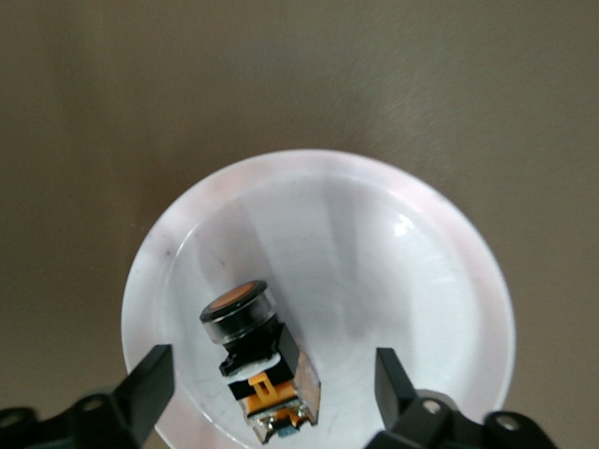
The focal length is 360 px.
Q1. What move do the gripper fingers need, in their own frame, to reach the plate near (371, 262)? Answer in cm.
A1. right: 4.4, up: 4.1, forward: 1.5

